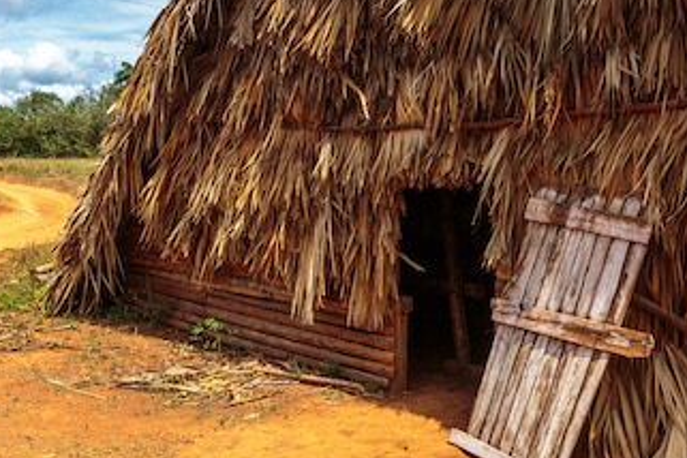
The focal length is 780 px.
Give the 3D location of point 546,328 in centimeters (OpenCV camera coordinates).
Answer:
(122, 59, 453)

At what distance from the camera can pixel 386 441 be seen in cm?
492

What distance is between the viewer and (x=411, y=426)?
513 cm

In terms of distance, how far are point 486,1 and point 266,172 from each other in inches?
84.2

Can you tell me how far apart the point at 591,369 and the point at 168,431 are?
2769mm

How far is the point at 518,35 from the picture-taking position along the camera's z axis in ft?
15.9

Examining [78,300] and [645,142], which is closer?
[645,142]

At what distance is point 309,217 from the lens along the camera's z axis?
5.86 metres

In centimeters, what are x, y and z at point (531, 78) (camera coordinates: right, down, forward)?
(117, -94, 471)

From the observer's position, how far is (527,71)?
4738 mm

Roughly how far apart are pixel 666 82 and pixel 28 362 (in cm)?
526

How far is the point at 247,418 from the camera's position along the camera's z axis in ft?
17.9

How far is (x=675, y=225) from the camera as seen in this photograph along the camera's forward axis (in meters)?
4.22

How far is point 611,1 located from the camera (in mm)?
4457

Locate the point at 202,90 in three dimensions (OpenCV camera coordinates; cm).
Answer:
(-116, -116, 670)

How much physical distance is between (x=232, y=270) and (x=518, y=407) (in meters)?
3.03

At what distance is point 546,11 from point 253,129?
2.58 meters

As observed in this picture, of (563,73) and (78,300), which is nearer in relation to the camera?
(563,73)

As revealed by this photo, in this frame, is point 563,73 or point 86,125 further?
point 86,125

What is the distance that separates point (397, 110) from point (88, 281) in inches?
151

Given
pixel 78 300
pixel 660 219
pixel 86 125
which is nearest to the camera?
pixel 660 219

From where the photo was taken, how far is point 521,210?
4.87 m

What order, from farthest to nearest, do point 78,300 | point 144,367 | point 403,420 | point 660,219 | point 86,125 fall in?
point 86,125
point 78,300
point 144,367
point 403,420
point 660,219
